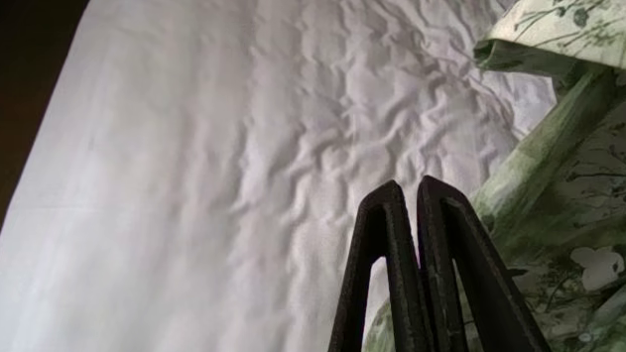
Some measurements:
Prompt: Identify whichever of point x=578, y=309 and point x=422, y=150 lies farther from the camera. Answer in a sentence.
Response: Point x=422, y=150 is more distant.

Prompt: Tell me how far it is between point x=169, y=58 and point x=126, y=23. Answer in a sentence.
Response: I'd say 3.4 inches.

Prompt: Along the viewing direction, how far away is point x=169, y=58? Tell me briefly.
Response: Maybe 33.3 inches.

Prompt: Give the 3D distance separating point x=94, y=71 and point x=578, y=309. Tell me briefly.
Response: About 24.6 inches.

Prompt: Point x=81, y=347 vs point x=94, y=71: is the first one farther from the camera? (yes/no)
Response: No

